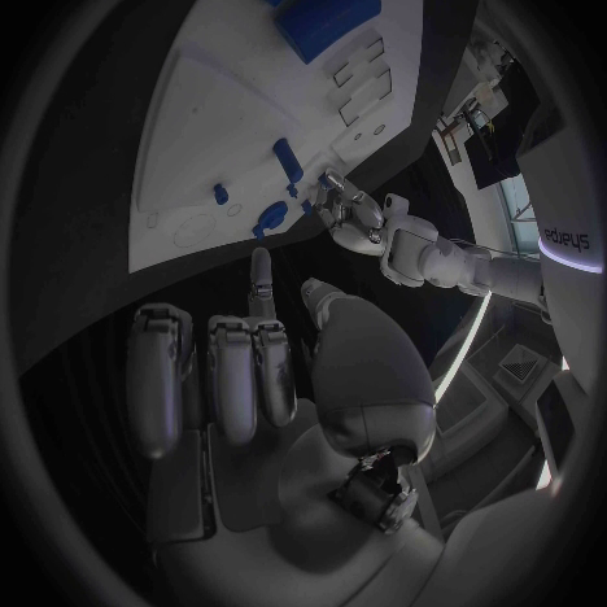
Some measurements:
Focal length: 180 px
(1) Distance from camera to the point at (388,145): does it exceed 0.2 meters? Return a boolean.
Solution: true
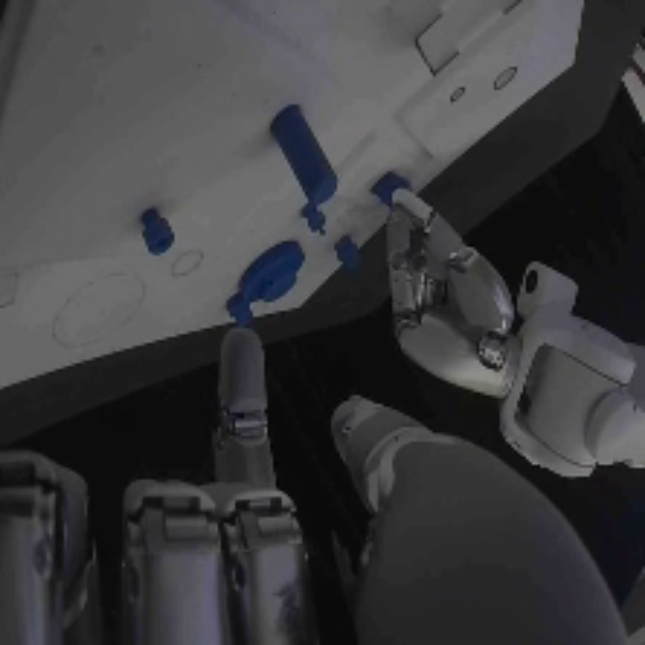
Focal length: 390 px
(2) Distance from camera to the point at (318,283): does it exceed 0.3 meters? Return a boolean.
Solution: true
